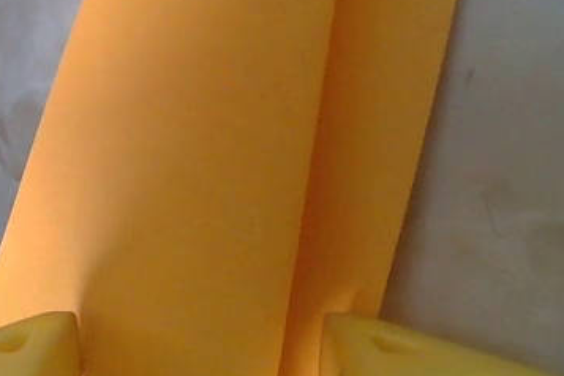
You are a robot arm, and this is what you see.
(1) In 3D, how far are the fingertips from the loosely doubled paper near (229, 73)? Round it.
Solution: Looks like 4 centimetres.
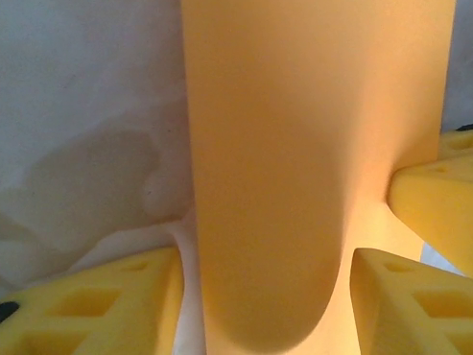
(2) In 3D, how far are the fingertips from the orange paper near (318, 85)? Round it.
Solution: Looks like 5 centimetres.
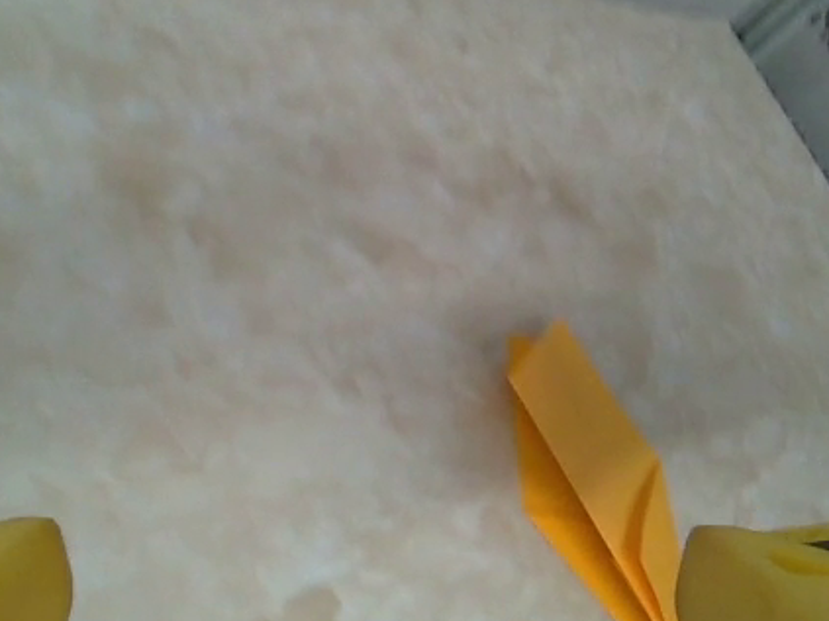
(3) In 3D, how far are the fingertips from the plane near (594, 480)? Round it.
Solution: Looks like 32 centimetres.
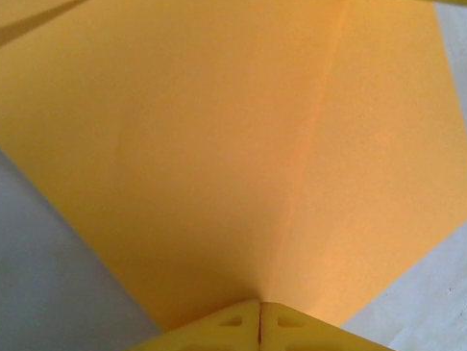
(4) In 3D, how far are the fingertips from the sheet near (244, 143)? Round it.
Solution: Looks like 4 centimetres.
